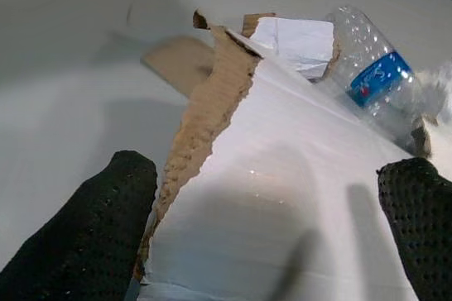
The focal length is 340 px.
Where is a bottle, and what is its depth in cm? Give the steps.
Position in the image: (370, 71)
Edges: (353, 100), (393, 49)
Size in the image = √((393 − 353)² + (100 − 49)²) = 65 px
Real size ≈ 5.4 cm
Distance from the camera = focal length × real size / size in the image = 340 × 5.4 / 65 = 28.2 cm
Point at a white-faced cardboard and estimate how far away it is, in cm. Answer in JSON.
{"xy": [287, 196], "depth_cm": 11.4}
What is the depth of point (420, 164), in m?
0.089
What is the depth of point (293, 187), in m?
0.116
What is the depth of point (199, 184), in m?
0.100
